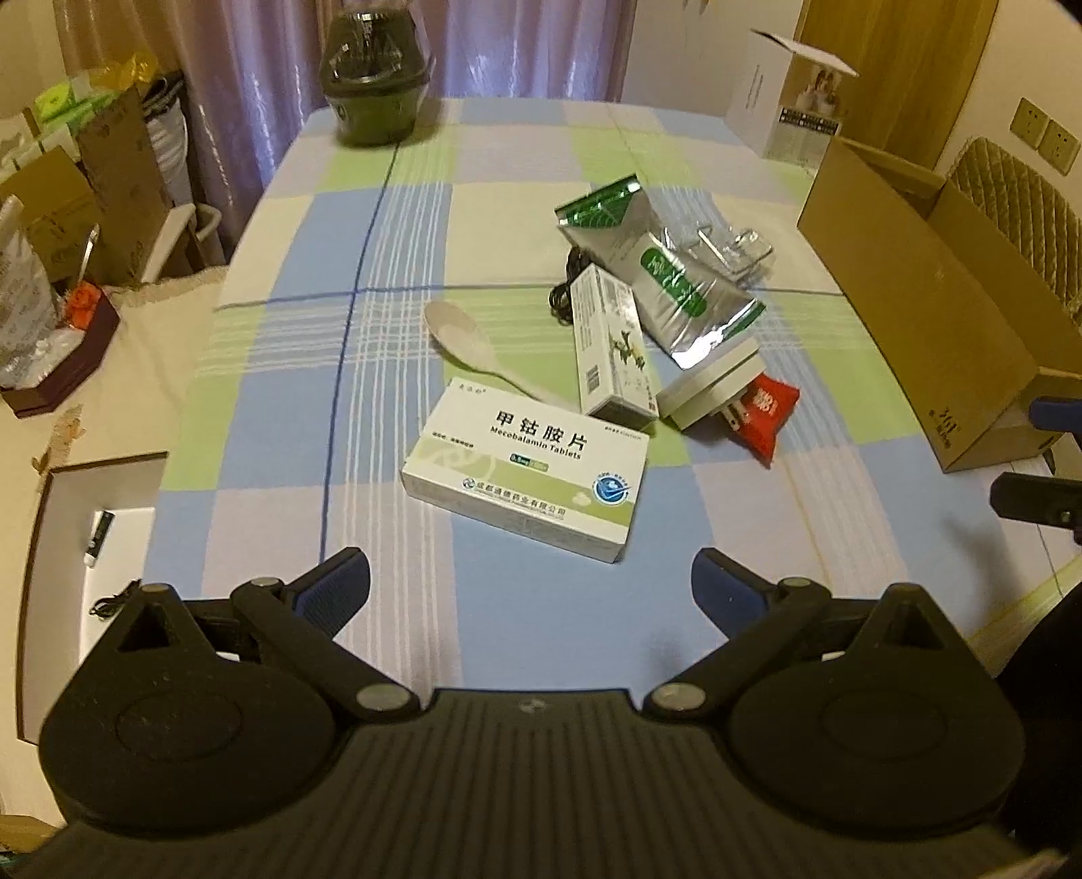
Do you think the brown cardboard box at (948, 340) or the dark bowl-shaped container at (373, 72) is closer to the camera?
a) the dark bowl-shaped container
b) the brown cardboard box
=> b
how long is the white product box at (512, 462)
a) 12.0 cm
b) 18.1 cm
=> a
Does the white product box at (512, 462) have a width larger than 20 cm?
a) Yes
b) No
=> b
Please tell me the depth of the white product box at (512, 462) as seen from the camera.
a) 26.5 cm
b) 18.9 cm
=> a
